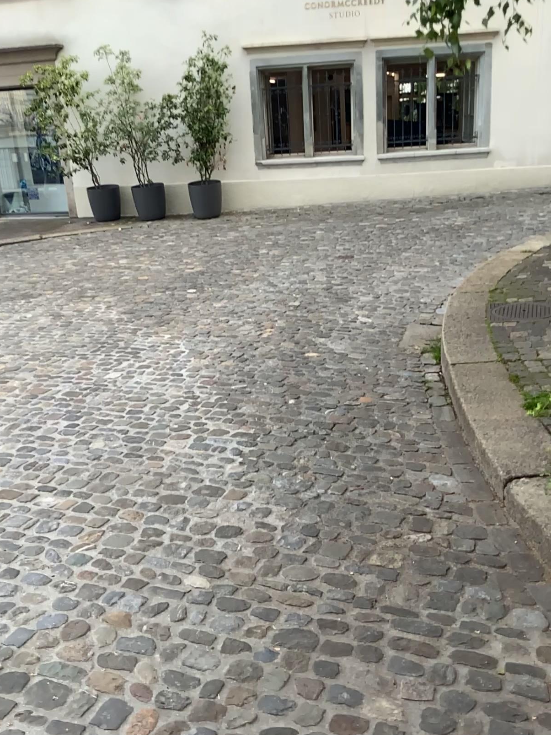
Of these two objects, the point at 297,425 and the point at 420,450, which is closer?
the point at 420,450

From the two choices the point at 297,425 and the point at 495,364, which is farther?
the point at 495,364

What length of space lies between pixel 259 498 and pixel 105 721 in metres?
1.22

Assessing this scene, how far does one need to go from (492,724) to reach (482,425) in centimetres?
165

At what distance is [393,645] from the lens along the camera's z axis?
2.11 m

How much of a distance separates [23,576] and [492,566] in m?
1.64

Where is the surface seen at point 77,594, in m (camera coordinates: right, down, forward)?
(-0.67, 0.77, 2.49)

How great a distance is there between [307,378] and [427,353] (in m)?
0.87

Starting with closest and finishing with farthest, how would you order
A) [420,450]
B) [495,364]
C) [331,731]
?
[331,731]
[420,450]
[495,364]

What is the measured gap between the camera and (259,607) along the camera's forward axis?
2336 millimetres

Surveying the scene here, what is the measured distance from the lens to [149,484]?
3.23 metres

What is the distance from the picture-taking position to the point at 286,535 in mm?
2740

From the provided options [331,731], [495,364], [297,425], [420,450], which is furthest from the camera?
[495,364]

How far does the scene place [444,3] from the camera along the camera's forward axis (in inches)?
90.2

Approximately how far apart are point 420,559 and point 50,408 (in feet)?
8.28

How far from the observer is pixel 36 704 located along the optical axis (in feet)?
6.65

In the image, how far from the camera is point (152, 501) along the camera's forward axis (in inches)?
121

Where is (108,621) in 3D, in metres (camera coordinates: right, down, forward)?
(-0.53, 0.81, 2.33)

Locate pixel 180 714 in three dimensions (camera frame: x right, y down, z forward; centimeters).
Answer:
(-25, 92, 195)

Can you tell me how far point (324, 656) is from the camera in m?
2.10

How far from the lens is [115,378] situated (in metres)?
4.64

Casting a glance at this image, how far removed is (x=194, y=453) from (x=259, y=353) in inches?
59.0

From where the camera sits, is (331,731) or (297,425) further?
(297,425)
